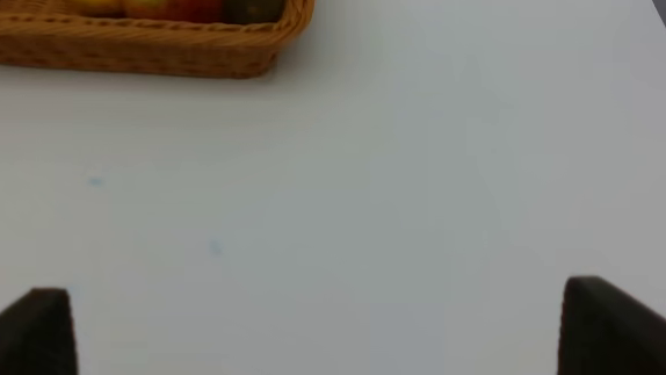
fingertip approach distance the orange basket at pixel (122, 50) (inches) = 16.2
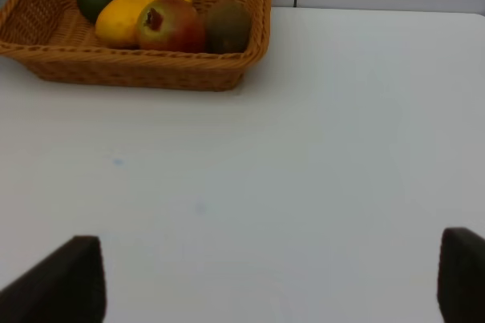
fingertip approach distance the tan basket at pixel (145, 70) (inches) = 16.1
